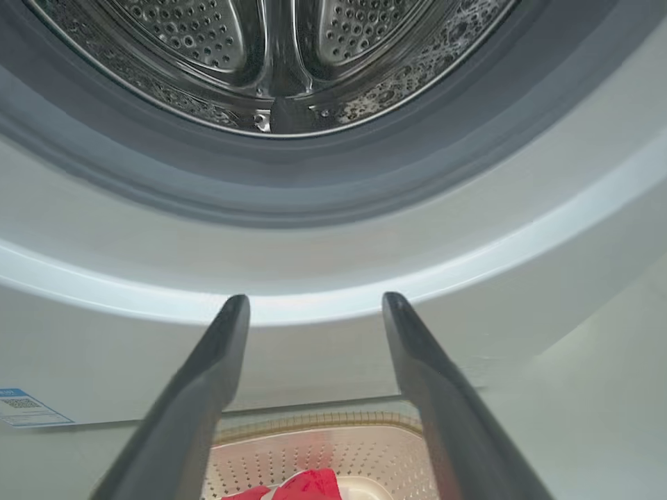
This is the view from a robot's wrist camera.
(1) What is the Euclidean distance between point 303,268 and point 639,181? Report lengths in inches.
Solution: 7.2 inches
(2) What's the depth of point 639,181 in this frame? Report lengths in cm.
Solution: 17.7 centimetres
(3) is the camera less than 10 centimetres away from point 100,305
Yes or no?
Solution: No
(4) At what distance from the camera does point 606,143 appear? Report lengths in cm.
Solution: 17.0 centimetres
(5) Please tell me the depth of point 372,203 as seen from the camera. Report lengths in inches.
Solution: 6.8 inches
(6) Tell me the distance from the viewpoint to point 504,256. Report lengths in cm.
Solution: 20.9 centimetres
